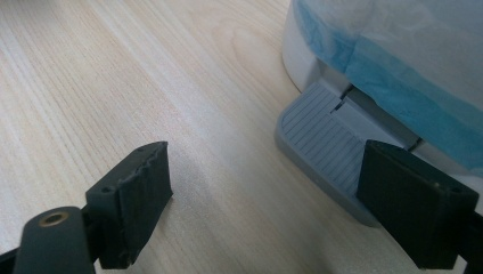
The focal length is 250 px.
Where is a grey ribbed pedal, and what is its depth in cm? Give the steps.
Pixel: (317, 142)
Edge pixels: (315, 183), (360, 138)
Span in pixels = √((360 − 315)² + (183 − 138)²) = 64 px
Physical span ≈ 2.9 cm
Distance = focal length × physical span ÷ span in pixels = 250 × 2.9 ÷ 64 = 11.3 cm
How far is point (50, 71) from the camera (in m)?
0.126
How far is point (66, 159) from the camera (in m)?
0.104
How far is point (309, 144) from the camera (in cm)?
10.9
